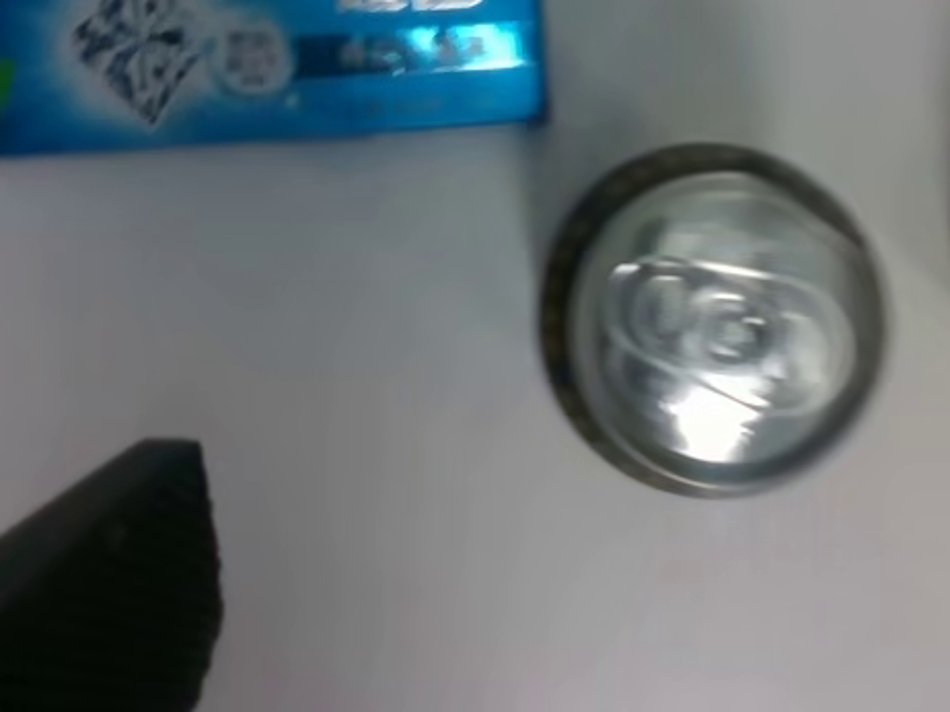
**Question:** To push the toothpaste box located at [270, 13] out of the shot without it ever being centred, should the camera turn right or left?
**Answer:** right

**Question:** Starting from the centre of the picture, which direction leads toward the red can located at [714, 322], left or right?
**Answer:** right

